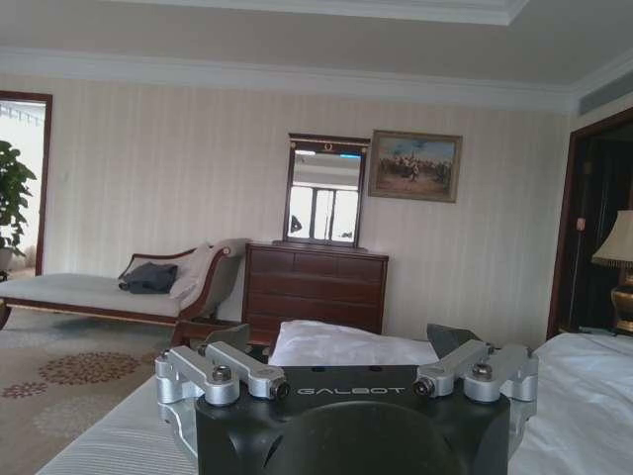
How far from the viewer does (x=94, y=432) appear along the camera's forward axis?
3.465ft

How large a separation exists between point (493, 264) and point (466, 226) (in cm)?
42.8

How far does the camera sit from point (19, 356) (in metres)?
2.574

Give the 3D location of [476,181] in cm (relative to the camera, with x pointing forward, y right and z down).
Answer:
(352.9, 142.9, -56.3)

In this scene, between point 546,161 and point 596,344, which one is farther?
point 546,161

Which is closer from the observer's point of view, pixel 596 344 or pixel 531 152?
pixel 596 344

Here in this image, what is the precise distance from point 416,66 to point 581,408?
2.906 metres

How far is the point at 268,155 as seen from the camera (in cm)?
360.9

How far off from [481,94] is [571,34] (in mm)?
918

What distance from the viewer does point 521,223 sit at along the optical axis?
3519 mm

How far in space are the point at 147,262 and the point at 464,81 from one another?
3.301 meters

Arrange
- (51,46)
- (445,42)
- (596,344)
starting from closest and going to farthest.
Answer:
(596,344) < (445,42) < (51,46)

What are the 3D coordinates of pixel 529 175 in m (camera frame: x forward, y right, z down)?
(3.501, 1.903, -0.615)

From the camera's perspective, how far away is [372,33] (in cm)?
278.2

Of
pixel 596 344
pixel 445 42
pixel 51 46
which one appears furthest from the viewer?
pixel 51 46

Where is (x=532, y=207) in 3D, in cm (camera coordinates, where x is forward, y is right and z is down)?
(350.9, 193.3, -32.9)

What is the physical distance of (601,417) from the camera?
1.071m

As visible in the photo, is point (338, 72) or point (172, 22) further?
point (338, 72)

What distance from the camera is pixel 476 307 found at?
3.566 m

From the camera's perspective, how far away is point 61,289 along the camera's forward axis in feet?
9.898

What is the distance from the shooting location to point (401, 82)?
11.507ft

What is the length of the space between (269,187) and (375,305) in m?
1.442

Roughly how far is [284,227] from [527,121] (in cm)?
239.1
